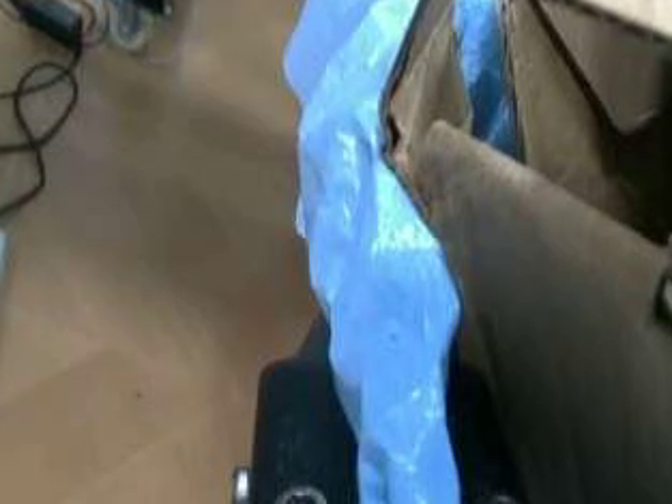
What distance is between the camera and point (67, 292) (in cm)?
96.9

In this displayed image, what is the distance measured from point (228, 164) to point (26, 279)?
1.342 ft

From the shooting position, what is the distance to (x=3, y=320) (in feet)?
2.968

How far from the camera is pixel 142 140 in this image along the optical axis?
3.925ft

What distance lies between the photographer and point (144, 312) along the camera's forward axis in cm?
100.8

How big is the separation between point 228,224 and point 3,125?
37.2 centimetres

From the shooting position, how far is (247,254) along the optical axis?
1153 millimetres

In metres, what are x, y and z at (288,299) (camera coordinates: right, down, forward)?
(-0.078, 0.060, 1.133)

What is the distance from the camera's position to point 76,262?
3.291 feet

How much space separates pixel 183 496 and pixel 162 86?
0.637 meters

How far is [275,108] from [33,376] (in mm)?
672

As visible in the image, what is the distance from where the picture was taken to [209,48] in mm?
1410

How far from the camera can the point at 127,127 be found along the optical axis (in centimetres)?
119.7

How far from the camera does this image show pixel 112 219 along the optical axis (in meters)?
1.074

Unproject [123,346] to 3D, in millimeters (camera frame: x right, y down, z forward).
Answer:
(-299, 100, 959)

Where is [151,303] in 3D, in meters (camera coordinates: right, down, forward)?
(-0.274, 0.059, 1.019)
